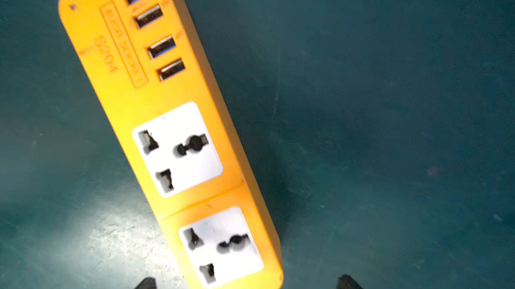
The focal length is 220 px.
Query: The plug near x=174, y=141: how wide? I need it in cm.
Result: Maybe 3.4 cm.
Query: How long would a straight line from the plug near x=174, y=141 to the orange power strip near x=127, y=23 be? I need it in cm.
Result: My estimate is 4.9 cm.
